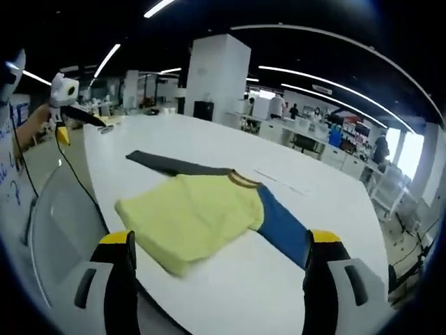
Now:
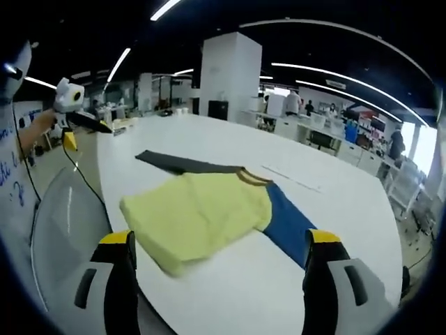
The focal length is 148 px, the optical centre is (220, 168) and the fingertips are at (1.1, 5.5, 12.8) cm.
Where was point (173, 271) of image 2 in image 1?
[176, 271]
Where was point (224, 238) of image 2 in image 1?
[222, 238]
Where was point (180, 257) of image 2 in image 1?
[182, 257]
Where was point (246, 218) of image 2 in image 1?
[240, 219]
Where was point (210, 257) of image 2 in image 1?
[210, 257]
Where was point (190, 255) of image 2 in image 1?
[192, 256]
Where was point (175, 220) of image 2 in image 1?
[174, 222]
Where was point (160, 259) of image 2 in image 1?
[162, 260]
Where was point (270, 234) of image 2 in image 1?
[265, 234]
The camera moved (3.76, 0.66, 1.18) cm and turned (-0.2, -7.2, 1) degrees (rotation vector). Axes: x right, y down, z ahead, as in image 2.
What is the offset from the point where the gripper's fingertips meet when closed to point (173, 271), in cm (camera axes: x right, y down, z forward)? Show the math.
In image 1: (176, 271)
Lens distortion: too large to triangulate
Estimated depth: about 20.4 cm
Right of the camera: about -8.3 cm
Down from the camera: about 18.3 cm
From the fingertips = (right, down, depth) - fingertips = (-8.3, 18.3, 20.4) - (1.1, 5.5, 12.8) = (-9.4, 12.8, 7.6) cm
If I closed now, would that point be between the fingertips? no
